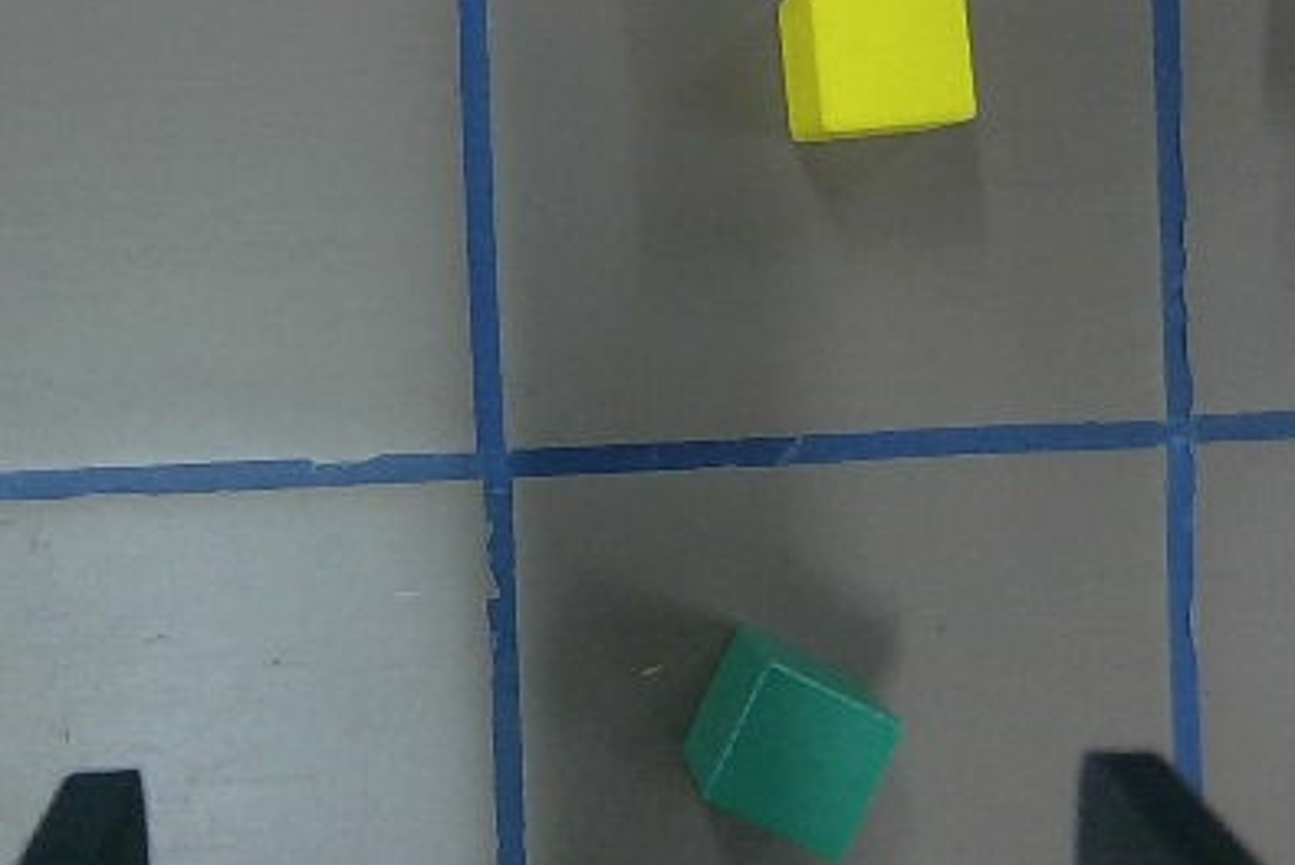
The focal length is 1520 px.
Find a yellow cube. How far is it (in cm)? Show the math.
Position in the image: (875, 47)
Edges: (779, 63), (975, 43)
Size in pixels = √((975 − 779)² + (63 − 43)²) = 197 px
True size ≈ 6.4 cm
Depth = focal length × true size ÷ size in pixels = 1520 × 6.4 ÷ 197 = 49.4 cm
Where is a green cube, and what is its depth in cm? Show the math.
Position in the image: (793, 748)
Edges: (698, 702), (880, 793)
Size in pixels = √((880 − 698)² + (793 − 702)²) = 203 px
True size ≈ 6.5 cm
Depth = focal length × true size ÷ size in pixels = 1520 × 6.5 ÷ 203 = 48.7 cm
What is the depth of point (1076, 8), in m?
0.536
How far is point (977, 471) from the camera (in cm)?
53.4
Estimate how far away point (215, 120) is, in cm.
52.5
